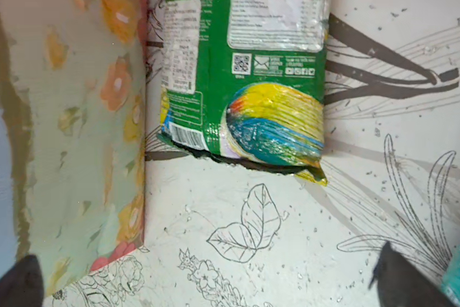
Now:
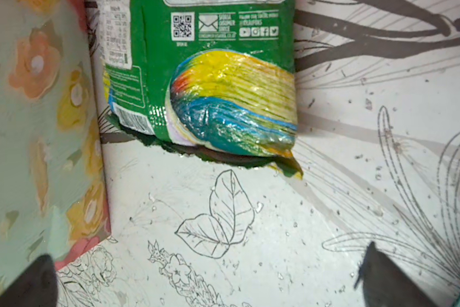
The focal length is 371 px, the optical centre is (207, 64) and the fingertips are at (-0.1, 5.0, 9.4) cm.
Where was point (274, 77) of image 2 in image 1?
[310, 105]
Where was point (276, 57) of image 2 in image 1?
[312, 91]
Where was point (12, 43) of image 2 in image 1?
[105, 65]
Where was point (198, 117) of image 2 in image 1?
[248, 133]
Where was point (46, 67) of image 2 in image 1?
[122, 88]
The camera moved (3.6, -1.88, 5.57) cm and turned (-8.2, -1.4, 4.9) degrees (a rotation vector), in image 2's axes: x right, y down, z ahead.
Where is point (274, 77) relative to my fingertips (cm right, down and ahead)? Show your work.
Same point in image 1: (310, 105)
Lens distortion: small
Corrected for the turn = (310, 105) rotated by (8.2, 1.4, -4.9) degrees = (320, 43)
Parallax in x = 320 - 274 = 46 px
Pixels from centre = 320 - 207 = 113 px
Depth = (focal length · move right - pixels from centre · move ahead) / parallax = (371 · 3.6 - 113 · 5.57) / 46 = (1335.6 - 629.41) / 46 = 706.19 / 46 = 15.4 cm
Right of the camera = (x - centre x) · depth / focal length = (274 - 207) · 15.4 / 371 = 2.8 cm
Down from the camera = (y - centre y) · depth / focal length = (77 - 64) · 15.4 / 371 = 0.5 cm
From the fingertips = (right, down, depth) - fingertips = (2.8, 0.5, 15.4) - (-0.1, 5.0, 9.4) = (2.9, -4.5, 6.0) cm
If I closed now, would that point be between the fingertips? no
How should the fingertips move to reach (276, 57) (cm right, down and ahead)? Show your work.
Same point in image 1: (312, 91)
Lens distortion: small
Corrected for the turn = (312, 91) rotated by (8.2, 1.4, -4.9) degrees = (322, 28)
Parallax in x = 322 - 276 = 46 px
Pixels from centre = 322 - 207 = 115 px
Depth = (focal length · move right - pixels from centre · move ahead) / parallax = (371 · 3.6 - 115 · 5.57) / 46 = (1335.6 - 640.55) / 46 = 695.05 / 46 = 15.1 cm
Right of the camera = (x - centre x) · depth / focal length = (276 - 207) · 15.1 / 371 = 2.8 cm
Down from the camera = (y - centre y) · depth / focal length = (57 - 64) · 15.1 / 371 = -0.3 cm
From the fingertips = (right, down, depth) - fingertips = (2.8, -0.3, 15.1) - (-0.1, 5.0, 9.4) = (2.9, -5.3, 5.7) cm
If I closed now, would that point be between the fingertips? no
